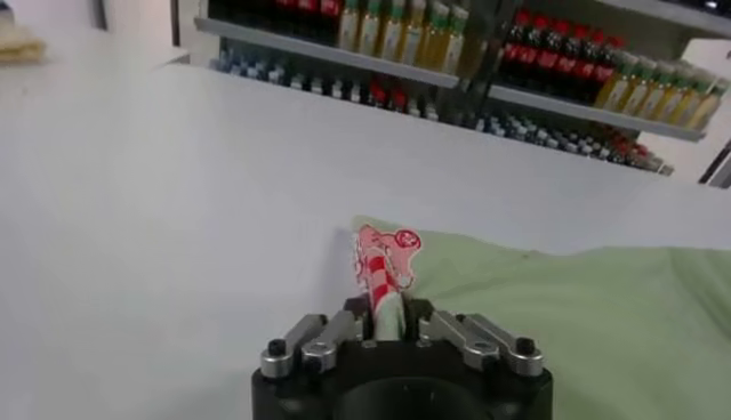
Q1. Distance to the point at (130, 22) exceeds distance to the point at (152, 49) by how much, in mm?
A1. 1207

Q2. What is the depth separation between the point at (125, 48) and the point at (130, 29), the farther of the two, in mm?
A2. 1242

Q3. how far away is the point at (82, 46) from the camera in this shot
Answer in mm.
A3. 469

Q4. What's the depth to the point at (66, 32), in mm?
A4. 499

